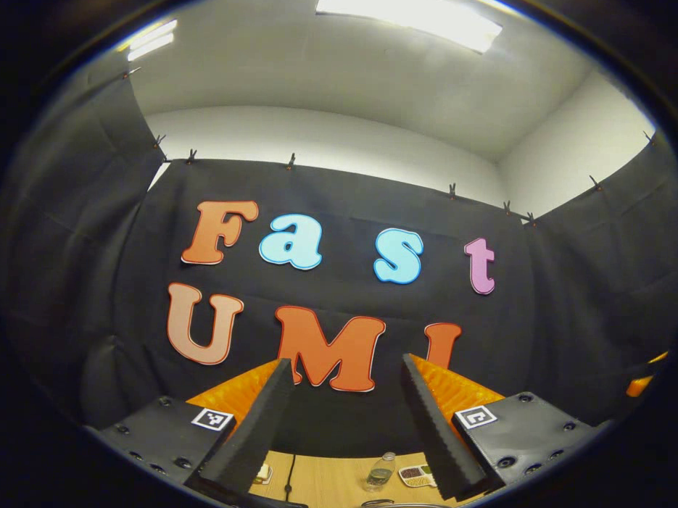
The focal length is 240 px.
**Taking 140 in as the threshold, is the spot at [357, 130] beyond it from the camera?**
No.

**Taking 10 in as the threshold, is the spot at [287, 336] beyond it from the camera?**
Yes.

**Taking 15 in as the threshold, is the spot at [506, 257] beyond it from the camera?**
Yes.

